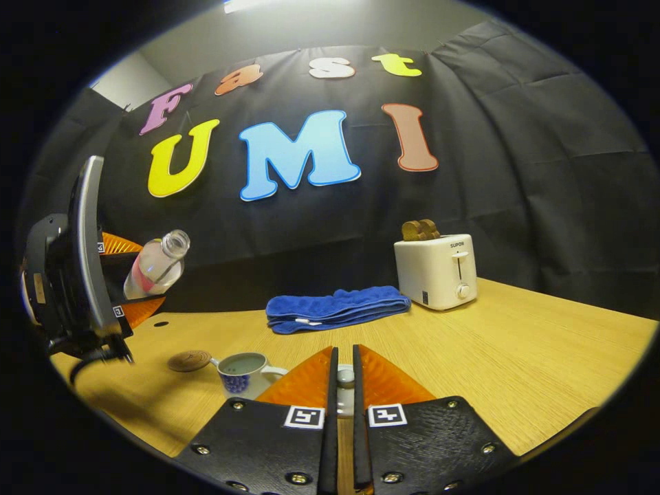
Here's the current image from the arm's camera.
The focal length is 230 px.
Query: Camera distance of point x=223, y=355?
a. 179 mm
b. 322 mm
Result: b. 322 mm
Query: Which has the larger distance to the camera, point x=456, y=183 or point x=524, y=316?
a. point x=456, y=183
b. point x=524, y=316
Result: a. point x=456, y=183
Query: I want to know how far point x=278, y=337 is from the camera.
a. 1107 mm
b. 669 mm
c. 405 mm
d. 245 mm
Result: c. 405 mm
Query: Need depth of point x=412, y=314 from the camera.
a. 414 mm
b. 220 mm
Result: a. 414 mm
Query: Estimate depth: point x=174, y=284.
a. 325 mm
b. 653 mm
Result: b. 653 mm
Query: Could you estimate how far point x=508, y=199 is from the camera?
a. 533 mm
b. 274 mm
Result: a. 533 mm
